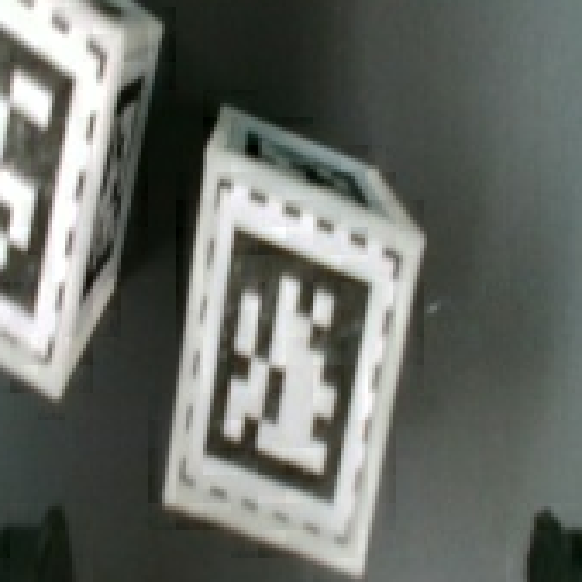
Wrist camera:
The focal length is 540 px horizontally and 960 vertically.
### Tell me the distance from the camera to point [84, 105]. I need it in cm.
7.0

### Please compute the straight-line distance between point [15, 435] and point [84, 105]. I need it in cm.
5.7

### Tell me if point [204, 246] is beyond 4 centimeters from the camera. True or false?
true

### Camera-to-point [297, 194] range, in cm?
7.4

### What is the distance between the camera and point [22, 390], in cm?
10.8

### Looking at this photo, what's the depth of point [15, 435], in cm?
10.9

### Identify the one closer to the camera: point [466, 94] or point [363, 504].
point [363, 504]

